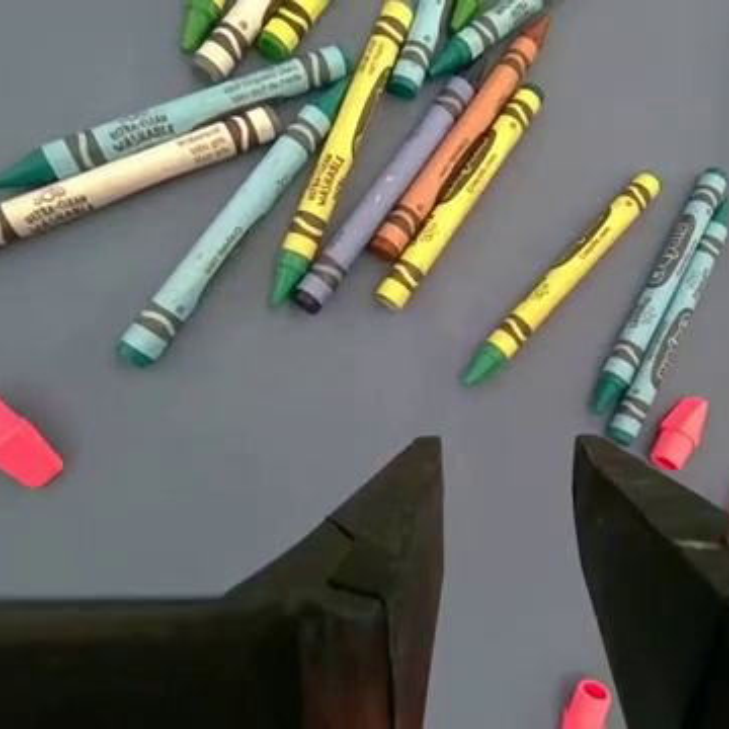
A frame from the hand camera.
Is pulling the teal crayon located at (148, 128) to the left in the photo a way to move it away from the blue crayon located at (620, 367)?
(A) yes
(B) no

(A)

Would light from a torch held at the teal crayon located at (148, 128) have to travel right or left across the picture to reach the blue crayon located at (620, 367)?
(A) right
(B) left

(A)

